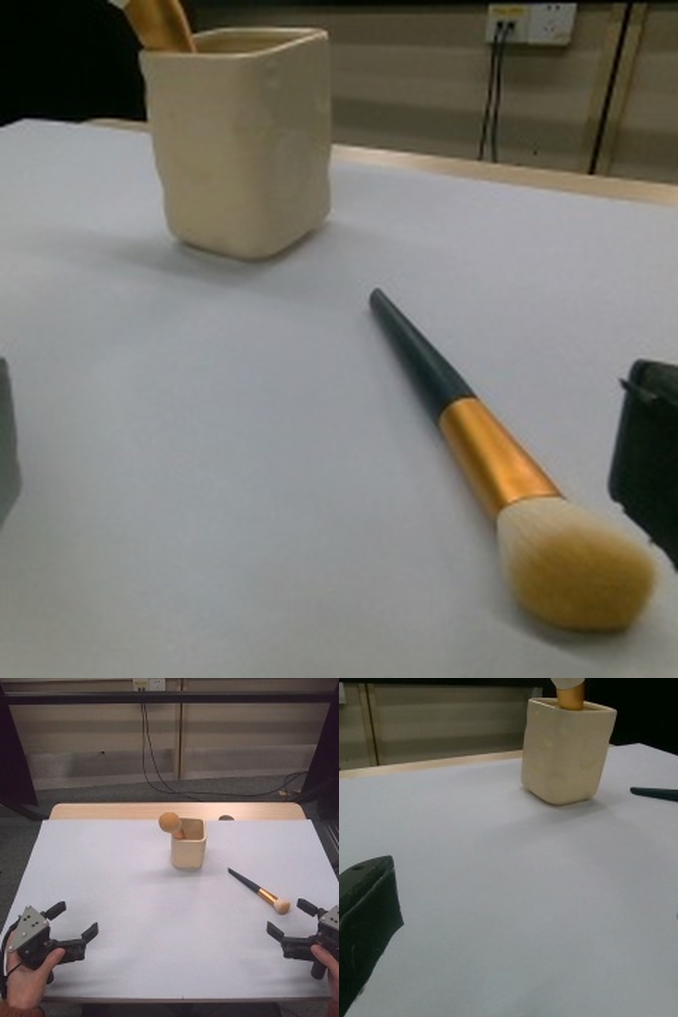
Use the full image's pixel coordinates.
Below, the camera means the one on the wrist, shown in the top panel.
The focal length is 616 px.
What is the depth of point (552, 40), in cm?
126.2
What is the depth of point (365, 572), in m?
0.175
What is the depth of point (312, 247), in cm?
35.6
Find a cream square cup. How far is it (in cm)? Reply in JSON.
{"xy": [238, 137], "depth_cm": 29.9}
